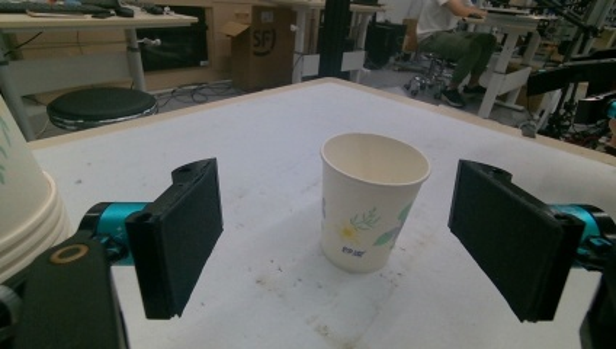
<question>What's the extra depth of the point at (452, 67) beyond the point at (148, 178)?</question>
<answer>about 303 cm</answer>
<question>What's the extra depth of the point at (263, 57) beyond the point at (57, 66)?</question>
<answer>about 109 cm</answer>
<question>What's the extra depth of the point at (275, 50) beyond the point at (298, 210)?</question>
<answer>about 232 cm</answer>
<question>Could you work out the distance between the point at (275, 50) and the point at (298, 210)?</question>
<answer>about 256 cm</answer>
